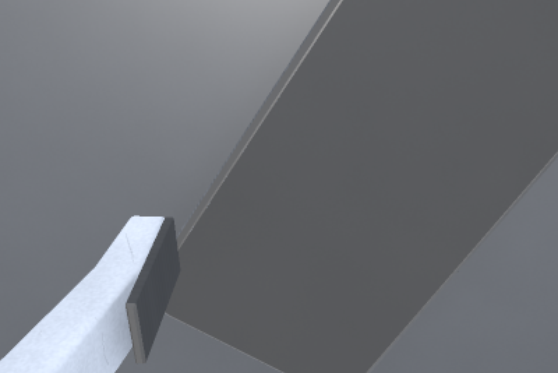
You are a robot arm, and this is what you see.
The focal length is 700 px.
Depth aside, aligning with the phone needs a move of 0.0 inches left and 0.6 inches up.
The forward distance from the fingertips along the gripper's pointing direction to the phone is 1.1 inches.
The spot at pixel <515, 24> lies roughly 2.3 inches from the fingertips.
